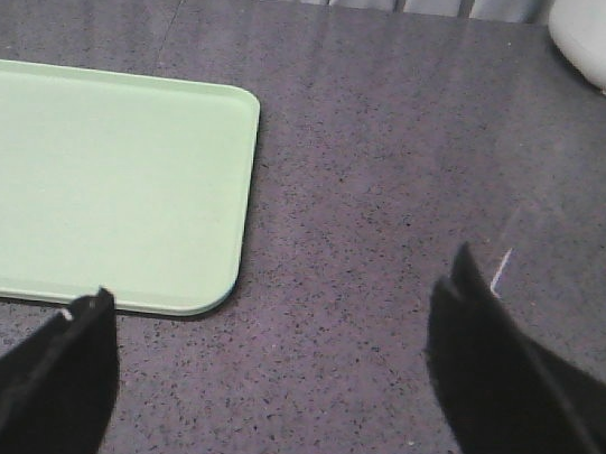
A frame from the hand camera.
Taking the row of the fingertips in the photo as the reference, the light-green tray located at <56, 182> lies above it.
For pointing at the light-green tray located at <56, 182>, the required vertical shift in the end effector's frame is down.
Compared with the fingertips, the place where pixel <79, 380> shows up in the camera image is lower.
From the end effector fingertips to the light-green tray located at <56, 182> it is 34.5 cm.
